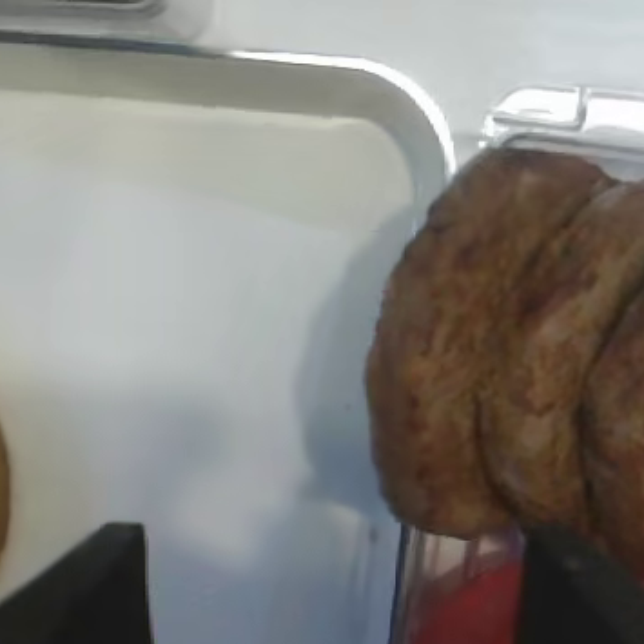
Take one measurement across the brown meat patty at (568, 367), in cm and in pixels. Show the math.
Actual size ≈ 7.7 cm
Endpoints: (515, 506), (640, 181)
Apparent size = √((640 − 515)² + (506 − 181)²) = 348 px
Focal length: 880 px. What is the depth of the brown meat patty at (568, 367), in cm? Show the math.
Depth = focal length × actual size ÷ apparent size = 880 × 7.7 ÷ 348 = 19.5 cm
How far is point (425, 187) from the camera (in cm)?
24.5
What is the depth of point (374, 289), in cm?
25.1
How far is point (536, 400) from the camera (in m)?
0.182
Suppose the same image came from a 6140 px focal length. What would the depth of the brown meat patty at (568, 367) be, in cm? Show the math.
Depth = focal length × actual size ÷ apparent size = 6140 × 7.7 ÷ 348 = 135.9 cm
